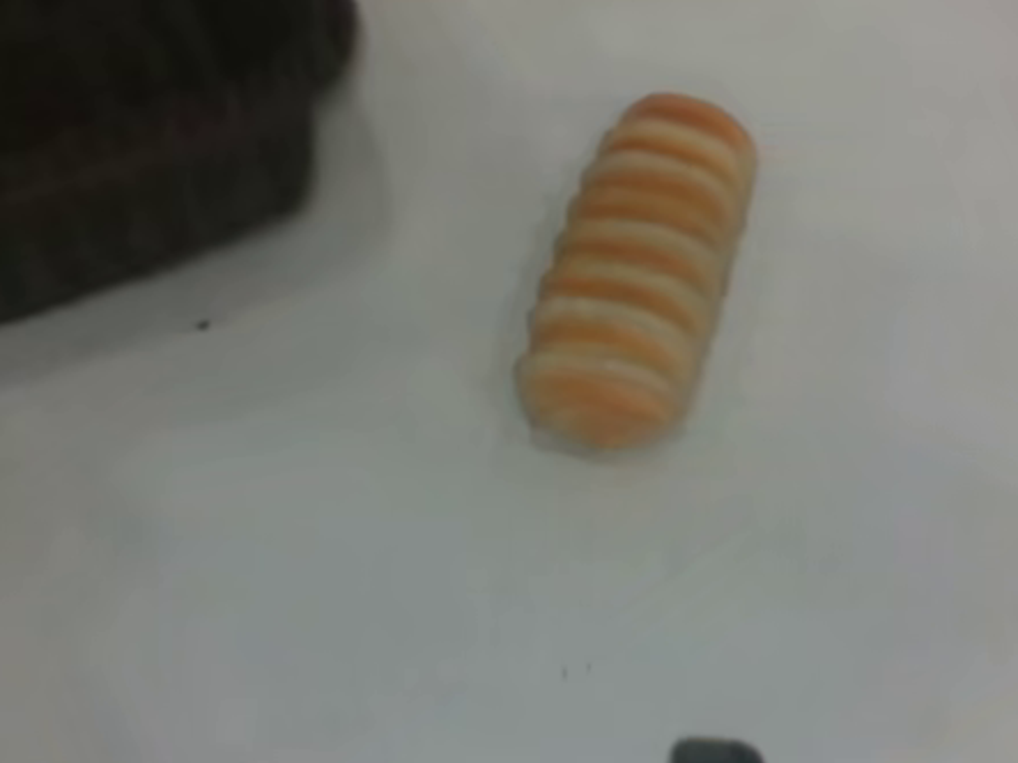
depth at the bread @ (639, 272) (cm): 48.6
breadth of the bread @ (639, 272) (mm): 63
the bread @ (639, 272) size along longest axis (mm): 135
